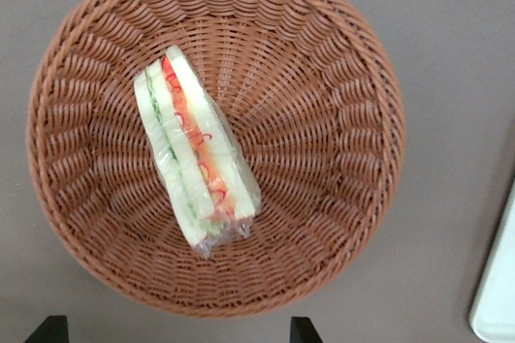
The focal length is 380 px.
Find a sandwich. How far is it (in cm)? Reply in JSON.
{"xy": [193, 154], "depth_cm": 24.7}
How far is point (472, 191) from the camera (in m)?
0.355
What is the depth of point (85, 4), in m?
0.254
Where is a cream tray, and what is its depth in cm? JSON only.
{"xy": [498, 293], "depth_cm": 39.4}
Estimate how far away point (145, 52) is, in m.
0.307
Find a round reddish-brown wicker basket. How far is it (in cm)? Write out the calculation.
Location: (323, 110)
Endpoints: (27, 140), (403, 140)
Size in the image = 403 - 27 = 376 px
Actual size ≈ 28.6 cm
Distance = focal length × actual size / size in the image = 380 × 28.6 / 376 = 28.9 cm
